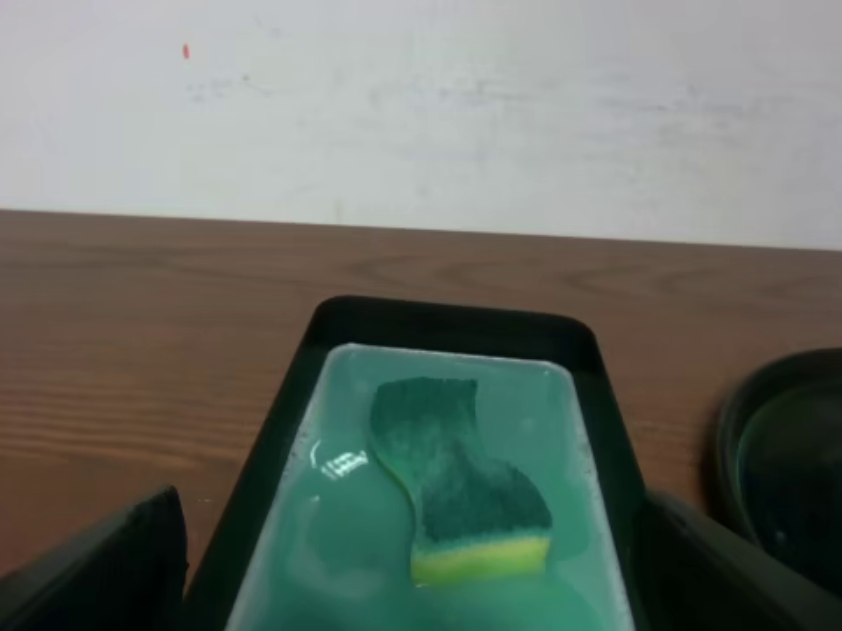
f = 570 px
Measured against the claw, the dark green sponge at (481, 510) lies right.
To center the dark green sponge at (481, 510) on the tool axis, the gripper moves 1.3 in right and 4.7 in down.
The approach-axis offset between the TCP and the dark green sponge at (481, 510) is 4.8 in.
